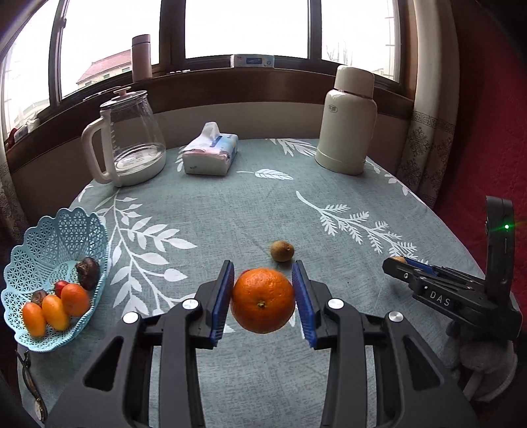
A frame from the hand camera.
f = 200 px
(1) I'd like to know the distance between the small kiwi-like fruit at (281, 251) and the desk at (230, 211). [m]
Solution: 0.114 metres.
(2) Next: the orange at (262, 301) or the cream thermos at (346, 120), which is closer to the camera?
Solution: The orange.
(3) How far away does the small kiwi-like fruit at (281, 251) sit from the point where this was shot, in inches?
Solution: 9.1 inches.
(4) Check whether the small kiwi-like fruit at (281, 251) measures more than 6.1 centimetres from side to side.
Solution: No.
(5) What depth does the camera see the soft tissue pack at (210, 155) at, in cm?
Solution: 37.2 centimetres.
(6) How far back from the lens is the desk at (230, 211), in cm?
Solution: 30.6 centimetres.
